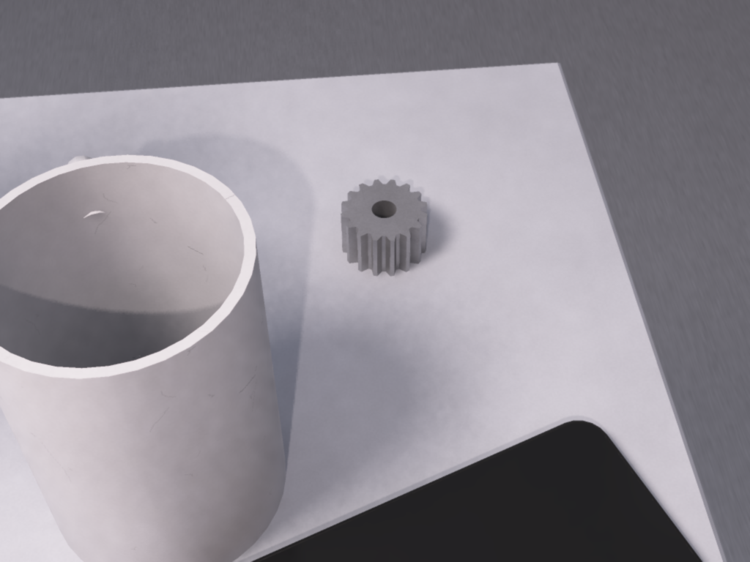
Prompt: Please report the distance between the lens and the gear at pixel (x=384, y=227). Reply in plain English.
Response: Depth: 40.3 cm.

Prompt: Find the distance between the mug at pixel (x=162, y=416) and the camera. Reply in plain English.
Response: About 26.6 cm from the camera.

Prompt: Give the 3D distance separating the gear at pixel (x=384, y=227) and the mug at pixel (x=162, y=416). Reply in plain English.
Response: It comes to 15.8 cm.

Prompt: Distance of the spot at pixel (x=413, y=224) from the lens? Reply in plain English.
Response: Somewhere near 40.4 cm.

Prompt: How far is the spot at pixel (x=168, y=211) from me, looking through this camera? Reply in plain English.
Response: 31.0 cm, roughly.

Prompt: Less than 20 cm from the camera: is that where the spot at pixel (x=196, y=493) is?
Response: no

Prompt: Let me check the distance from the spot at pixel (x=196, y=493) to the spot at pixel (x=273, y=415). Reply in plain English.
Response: Estimated: 3.5 cm.

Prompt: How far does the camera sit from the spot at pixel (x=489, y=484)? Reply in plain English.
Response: I'd say 34.4 cm.

